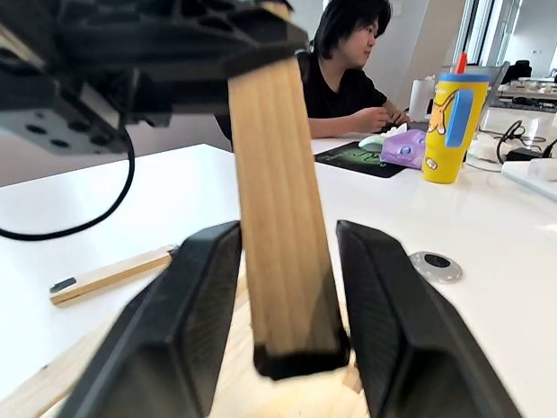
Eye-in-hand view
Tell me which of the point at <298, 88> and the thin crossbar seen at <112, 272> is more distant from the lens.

The thin crossbar seen at <112, 272>

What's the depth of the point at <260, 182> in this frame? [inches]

3.8 in

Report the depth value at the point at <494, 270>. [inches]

12.3 in

